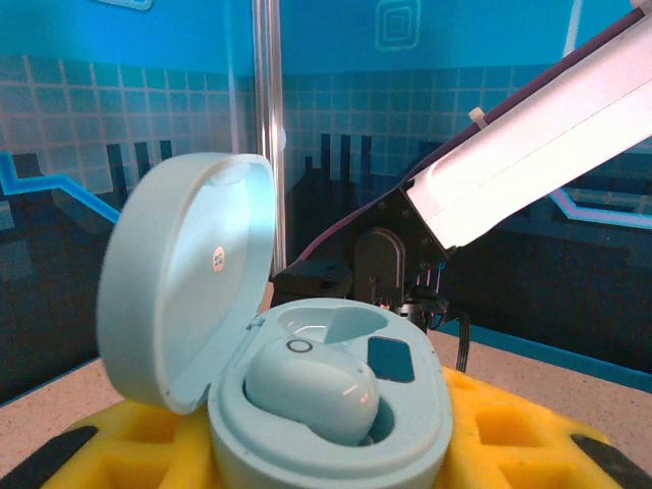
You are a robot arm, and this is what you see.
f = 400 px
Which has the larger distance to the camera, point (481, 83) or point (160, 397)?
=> point (481, 83)
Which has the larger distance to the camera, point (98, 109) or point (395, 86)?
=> point (395, 86)
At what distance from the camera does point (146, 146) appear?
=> approx. 60.3 centimetres
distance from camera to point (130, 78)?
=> approx. 56.3 centimetres
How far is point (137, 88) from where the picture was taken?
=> approx. 57.3 centimetres
